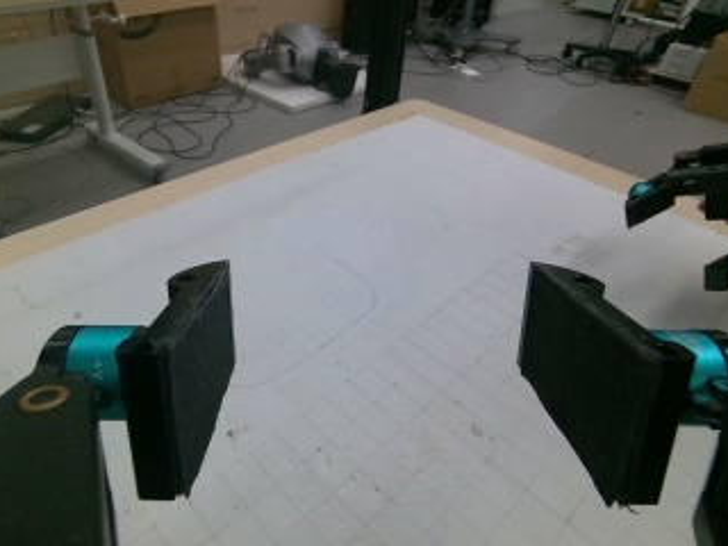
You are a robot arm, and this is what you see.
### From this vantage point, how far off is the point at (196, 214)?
45.2 cm

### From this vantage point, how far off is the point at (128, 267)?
38.6 cm

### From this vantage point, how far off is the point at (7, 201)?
152.8 cm

